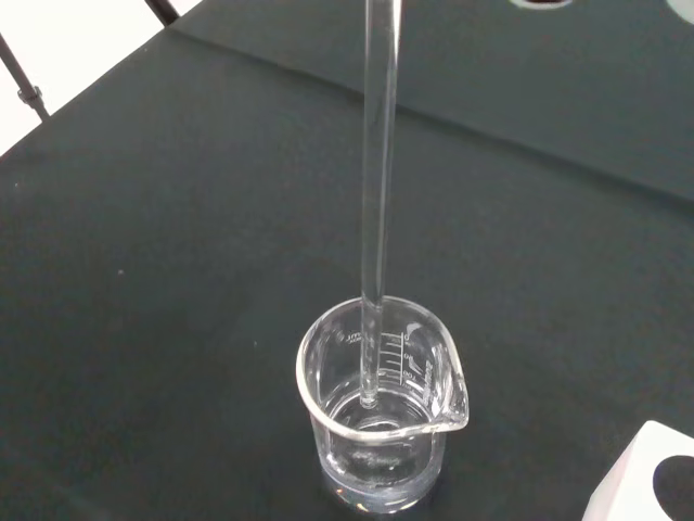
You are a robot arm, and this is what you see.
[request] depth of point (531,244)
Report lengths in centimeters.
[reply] About 43.6 centimeters.
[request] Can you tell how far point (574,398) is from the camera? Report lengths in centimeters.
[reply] About 36.8 centimeters.
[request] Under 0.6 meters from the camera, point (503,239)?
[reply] Yes.
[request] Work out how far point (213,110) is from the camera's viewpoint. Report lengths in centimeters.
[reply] About 53.6 centimeters.
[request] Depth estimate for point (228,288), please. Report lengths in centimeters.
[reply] About 42.5 centimeters.
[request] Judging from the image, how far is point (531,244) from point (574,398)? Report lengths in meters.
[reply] About 0.110 meters.
